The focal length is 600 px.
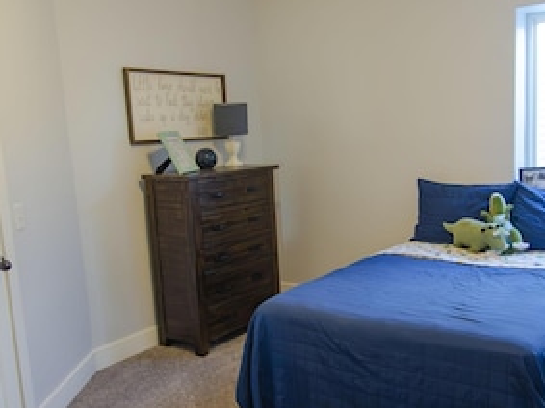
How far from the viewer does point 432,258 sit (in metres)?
3.32

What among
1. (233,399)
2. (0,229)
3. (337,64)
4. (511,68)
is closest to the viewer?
(0,229)

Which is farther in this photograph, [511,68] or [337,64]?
[337,64]

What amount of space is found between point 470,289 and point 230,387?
1.41 metres

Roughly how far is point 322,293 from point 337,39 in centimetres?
230

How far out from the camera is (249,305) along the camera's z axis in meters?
4.05

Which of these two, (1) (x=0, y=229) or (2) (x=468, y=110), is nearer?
(1) (x=0, y=229)

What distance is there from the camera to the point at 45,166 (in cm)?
312

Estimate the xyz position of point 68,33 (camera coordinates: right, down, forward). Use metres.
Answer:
(-1.16, -0.97, 3.46)

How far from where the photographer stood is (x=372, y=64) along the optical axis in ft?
13.9

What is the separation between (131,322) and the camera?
3.86m

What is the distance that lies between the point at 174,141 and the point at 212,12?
1125 mm

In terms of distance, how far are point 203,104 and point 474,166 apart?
1913 mm

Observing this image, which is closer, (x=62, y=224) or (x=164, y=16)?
(x=62, y=224)

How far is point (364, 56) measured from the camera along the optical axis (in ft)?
14.0

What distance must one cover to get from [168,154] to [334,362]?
194 cm

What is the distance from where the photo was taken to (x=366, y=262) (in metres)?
3.31

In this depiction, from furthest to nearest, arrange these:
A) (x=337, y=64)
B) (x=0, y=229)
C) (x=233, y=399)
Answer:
(x=337, y=64) → (x=233, y=399) → (x=0, y=229)

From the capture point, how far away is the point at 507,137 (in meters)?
3.74

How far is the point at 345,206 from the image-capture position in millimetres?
4516

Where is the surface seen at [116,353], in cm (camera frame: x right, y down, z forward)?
(-98, 94, 373)

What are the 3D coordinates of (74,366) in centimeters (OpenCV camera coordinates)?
(-110, 91, 332)

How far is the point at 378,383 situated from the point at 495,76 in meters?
2.28
